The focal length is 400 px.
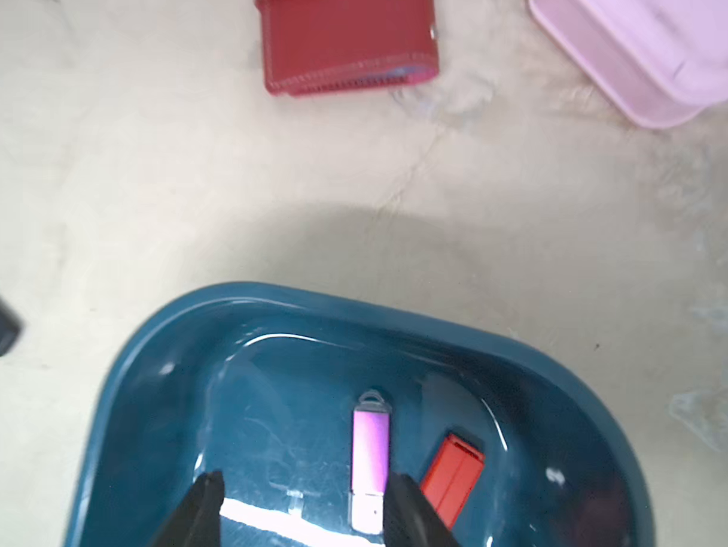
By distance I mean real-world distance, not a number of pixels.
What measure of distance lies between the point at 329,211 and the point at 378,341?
6.2 cm

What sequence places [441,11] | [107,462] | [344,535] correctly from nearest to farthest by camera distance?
[107,462] < [344,535] < [441,11]

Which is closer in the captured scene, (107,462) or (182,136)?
(107,462)

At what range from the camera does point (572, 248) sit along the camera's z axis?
7.64 inches

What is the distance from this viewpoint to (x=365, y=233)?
194mm

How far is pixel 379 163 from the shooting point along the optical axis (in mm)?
196

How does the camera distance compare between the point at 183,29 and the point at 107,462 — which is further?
the point at 183,29

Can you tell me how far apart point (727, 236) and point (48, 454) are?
326 mm

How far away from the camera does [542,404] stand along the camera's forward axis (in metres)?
0.146

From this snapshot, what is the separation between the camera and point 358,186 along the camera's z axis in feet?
0.641

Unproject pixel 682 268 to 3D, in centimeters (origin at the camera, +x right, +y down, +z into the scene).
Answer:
(13.3, -0.2, 19.4)

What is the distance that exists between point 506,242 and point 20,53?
27.6 cm

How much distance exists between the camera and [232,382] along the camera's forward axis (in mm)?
184

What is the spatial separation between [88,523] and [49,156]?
17.4 centimetres

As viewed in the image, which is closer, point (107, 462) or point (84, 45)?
point (107, 462)

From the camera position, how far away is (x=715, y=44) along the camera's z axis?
16.9 cm

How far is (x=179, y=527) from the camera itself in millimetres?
71

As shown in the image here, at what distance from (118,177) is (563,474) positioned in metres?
0.231

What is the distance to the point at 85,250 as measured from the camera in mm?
192

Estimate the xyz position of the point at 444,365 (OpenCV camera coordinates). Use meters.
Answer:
(0.034, 0.038, 0.186)

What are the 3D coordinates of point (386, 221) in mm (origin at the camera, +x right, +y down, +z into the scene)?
(9, -23, 194)

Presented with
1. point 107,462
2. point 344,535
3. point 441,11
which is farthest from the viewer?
point 441,11

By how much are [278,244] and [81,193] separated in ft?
0.365
